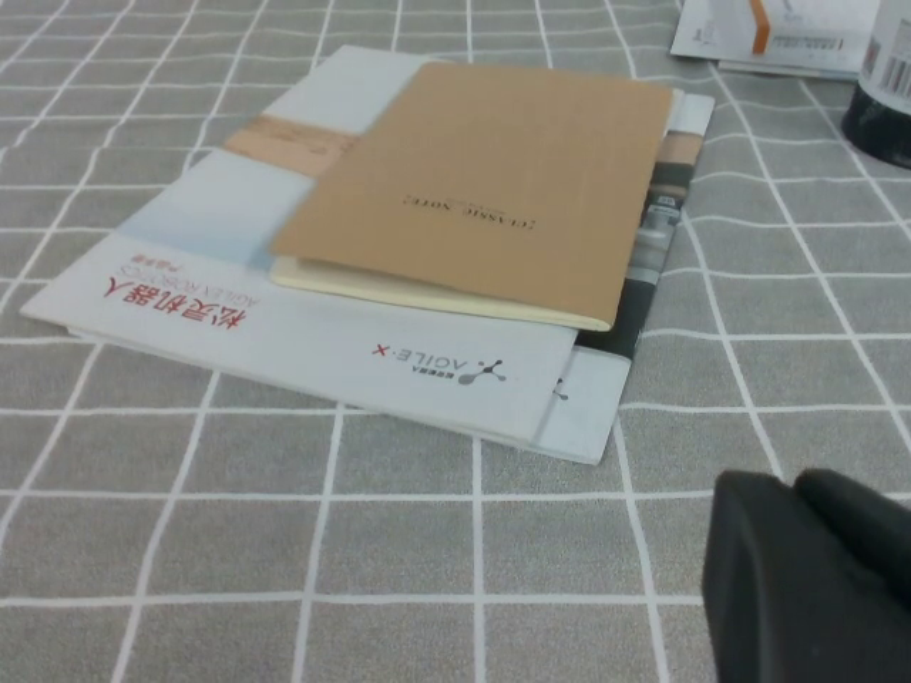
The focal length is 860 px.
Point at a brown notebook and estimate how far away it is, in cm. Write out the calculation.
Location: (494, 185)
Opposite edges: (351, 149), (639, 214)
Span in pixels = sqrt((639 - 351)^2 + (214 - 149)^2) = 295 px
Physical span ≈ 14.1 cm
Depth = focal length * physical span / span in pixels = 860 * 14.1 / 295 = 41.1 cm
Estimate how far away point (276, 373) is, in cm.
31.8
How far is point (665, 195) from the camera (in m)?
0.40
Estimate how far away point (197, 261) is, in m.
0.37
